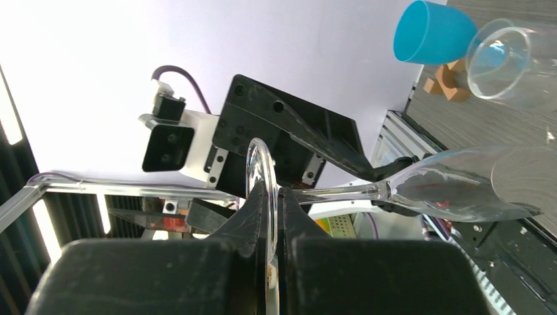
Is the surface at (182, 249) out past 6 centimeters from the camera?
No
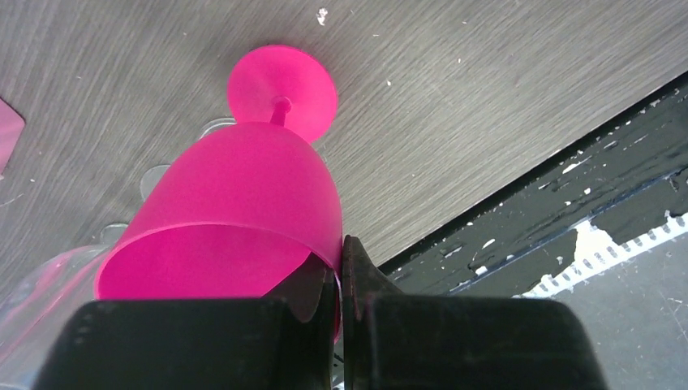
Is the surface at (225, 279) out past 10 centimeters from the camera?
Yes
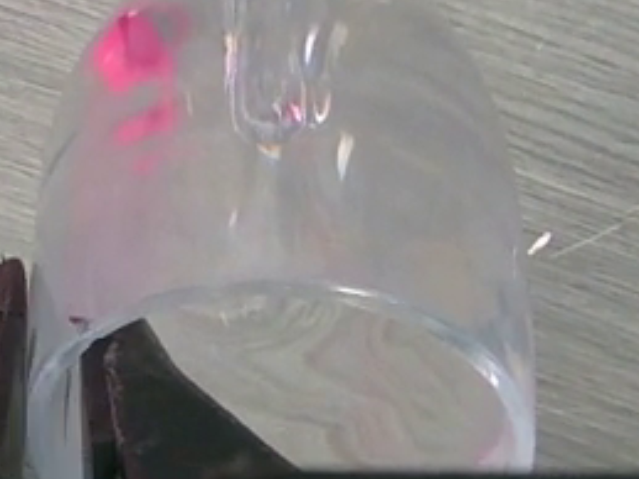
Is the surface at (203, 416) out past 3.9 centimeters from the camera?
Yes
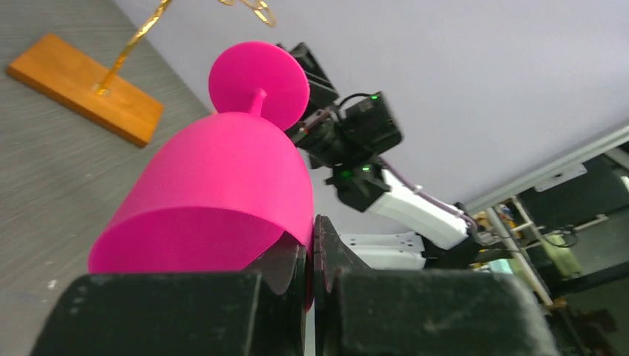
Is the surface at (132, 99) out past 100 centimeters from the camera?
No
